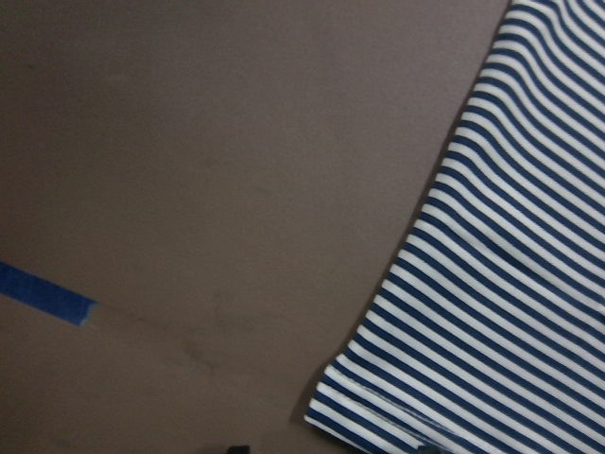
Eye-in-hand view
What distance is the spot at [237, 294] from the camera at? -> The z-distance from the camera to the spot at [237, 294] is 158 mm.
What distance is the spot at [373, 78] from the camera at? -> The z-distance from the camera to the spot at [373, 78] is 164 mm.
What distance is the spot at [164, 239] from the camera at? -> The z-distance from the camera to the spot at [164, 239] is 155 mm.
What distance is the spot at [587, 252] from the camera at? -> The z-distance from the camera to the spot at [587, 252] is 175 mm.
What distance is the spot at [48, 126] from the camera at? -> The z-distance from the camera to the spot at [48, 126] is 151 mm.
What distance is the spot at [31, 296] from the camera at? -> The z-distance from the camera to the spot at [31, 296] is 150 mm.
